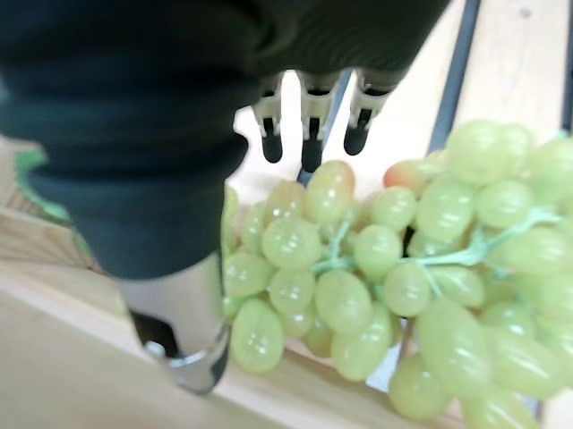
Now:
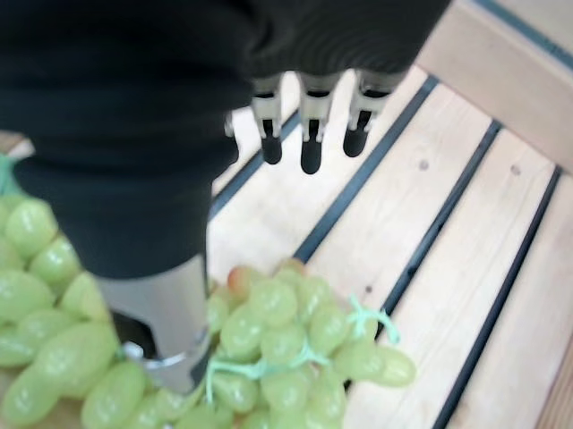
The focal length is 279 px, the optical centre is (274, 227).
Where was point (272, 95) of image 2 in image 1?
on the gripper
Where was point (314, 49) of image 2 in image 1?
on the gripper
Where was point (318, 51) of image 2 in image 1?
on the gripper
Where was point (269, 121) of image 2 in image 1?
on the gripper
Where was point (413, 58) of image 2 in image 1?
on the gripper
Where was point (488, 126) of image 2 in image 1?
out of view
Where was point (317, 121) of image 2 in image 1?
on the gripper
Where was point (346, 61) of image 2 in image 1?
on the gripper
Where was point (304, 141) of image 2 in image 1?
on the gripper
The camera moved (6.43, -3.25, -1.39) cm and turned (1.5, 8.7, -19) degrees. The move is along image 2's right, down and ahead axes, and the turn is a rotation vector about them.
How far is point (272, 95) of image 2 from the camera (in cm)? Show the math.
Match in image 1: it moves with the camera, so can't triangulate
Depth ≈ 12.5 cm
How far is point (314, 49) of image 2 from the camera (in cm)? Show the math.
Match in image 1: it moves with the camera, so can't triangulate
Depth ≈ 6.4 cm
